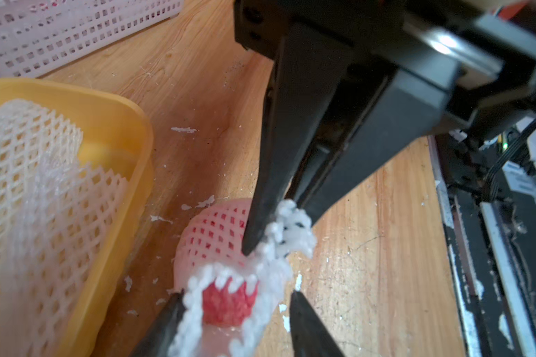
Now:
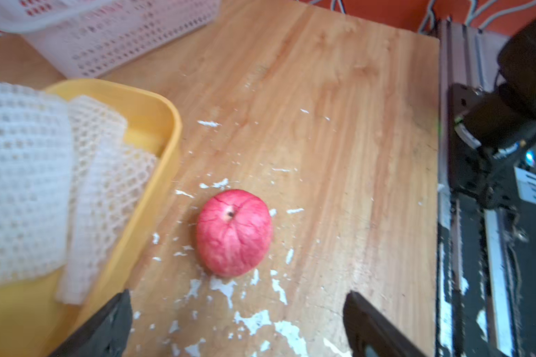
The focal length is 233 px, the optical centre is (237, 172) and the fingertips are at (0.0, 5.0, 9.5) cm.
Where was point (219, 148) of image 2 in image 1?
[200, 159]
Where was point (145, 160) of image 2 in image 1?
[108, 183]
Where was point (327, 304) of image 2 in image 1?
[349, 338]
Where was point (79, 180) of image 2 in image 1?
[11, 218]
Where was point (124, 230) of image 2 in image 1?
[82, 290]
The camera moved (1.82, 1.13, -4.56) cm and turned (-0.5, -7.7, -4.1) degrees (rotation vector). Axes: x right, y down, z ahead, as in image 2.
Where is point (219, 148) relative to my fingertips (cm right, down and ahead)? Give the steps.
In image 1: (200, 159)
Lens distortion: small
Corrected for the turn = (200, 159) rotated by (0.5, 7.7, 4.1) degrees = (233, 156)
Parallax in x = 233 - 219 = 14 px
Pixels from centre = 233 - 237 = -4 px
Depth = (focal length * move right - pixels from centre * move ahead) / parallax = (233 * 1.82 - (-4) * (-4.56)) / 14 = (424.06 - 18.24) / 14 = 405.82 / 14 = 29.0 cm
Right of the camera ≈ -2.2 cm
Down from the camera ≈ -2.8 cm
From the fingertips = (right, down, depth) - fingertips = (-2.2, -2.8, 29.0) - (0.0, 5.0, 9.5) = (-2.2, -7.8, 19.5) cm
Between the fingers? no
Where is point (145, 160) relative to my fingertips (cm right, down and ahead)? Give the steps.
In image 1: (108, 183)
Lens distortion: small, but non-square pixels can throw off triangulation
Estimated depth ≈ 21.3 cm
Right of the camera = (x - centre x) * depth / focal length = (145 - 237) * 21.3 / 233 = -8.4 cm
Down from the camera = (y - centre y) * depth / focal length = (160 - 172) * 21.3 / 233 = -1.1 cm
From the fingertips = (right, down, depth) - fingertips = (-8.4, -1.1, 21.3) - (0.0, 5.0, 9.5) = (-8.4, -6.1, 11.8) cm
Between the fingers? no
